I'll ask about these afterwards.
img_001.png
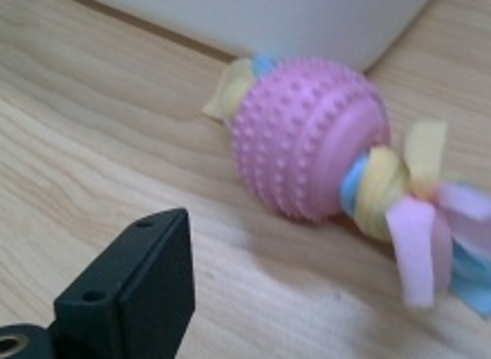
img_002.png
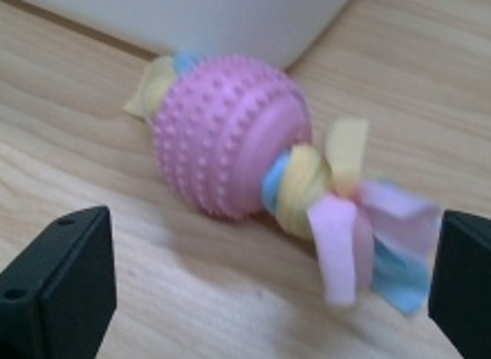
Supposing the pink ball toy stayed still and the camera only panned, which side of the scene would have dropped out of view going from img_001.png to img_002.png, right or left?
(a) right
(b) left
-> (b)
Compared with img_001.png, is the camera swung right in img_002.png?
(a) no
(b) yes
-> (b)
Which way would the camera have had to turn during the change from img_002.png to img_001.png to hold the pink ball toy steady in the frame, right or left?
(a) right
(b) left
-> (a)
